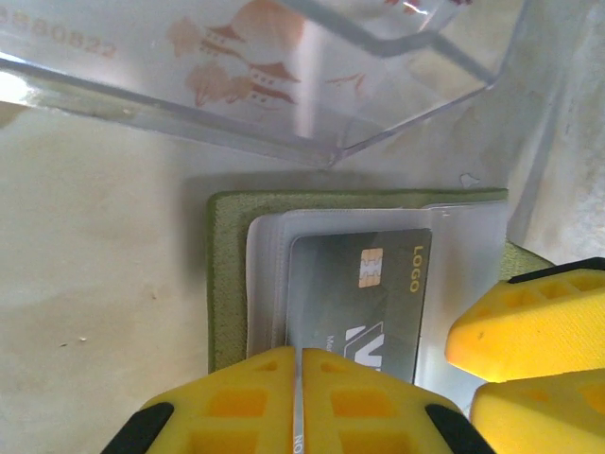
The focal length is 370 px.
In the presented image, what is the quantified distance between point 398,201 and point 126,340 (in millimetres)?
89

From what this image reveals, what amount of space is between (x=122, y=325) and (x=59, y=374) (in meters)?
0.014

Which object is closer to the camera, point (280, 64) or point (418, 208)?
point (280, 64)

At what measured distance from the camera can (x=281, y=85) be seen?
81 millimetres

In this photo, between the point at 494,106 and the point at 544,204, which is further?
the point at 544,204

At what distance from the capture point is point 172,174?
0.267 ft

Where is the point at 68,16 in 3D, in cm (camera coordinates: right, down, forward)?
(-3.3, -3.0, 5.2)

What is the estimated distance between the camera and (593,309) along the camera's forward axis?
116mm

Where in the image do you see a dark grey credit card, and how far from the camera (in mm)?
(364, 293), 109 mm

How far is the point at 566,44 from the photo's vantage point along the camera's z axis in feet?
0.647

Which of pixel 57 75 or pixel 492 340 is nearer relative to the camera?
pixel 57 75

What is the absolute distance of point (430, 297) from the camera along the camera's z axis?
0.143 metres

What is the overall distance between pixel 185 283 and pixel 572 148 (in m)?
0.250

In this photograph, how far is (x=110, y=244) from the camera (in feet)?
0.249

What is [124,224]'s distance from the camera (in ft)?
0.252

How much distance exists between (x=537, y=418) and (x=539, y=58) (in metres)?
0.171

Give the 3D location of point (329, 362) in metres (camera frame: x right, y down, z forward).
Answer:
(0.007, 0.029, 0.081)

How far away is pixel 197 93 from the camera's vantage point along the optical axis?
0.074m
